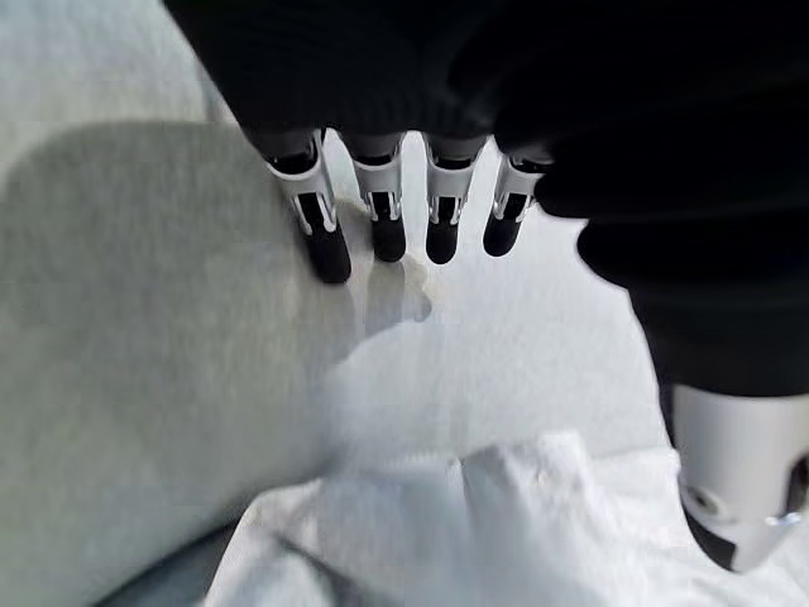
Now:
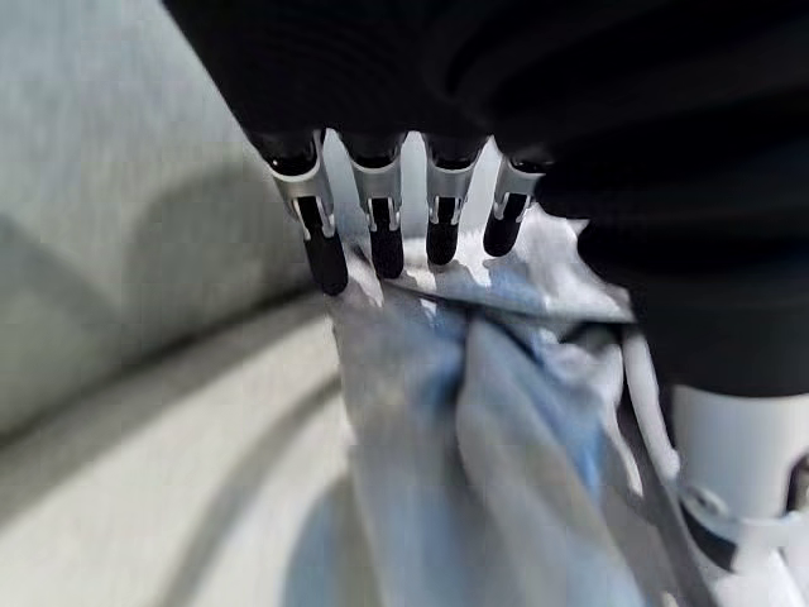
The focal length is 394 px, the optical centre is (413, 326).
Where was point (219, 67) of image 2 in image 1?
on the gripper
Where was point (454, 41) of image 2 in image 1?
on the gripper
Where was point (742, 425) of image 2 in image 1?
on the gripper
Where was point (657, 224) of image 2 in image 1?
on the gripper
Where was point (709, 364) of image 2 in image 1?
on the gripper
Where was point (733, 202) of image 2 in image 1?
on the gripper
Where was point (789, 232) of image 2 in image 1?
on the gripper
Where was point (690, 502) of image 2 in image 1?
on the gripper
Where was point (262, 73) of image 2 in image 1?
on the gripper
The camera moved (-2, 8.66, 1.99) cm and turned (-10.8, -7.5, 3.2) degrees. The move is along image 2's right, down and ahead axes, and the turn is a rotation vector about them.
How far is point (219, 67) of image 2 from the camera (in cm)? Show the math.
Match in image 1: it moves with the camera, so can't triangulate
Depth by eye: about 6.4 cm
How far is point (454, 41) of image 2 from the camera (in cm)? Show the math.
Match in image 1: it moves with the camera, so can't triangulate
Depth by eye: about 5.1 cm
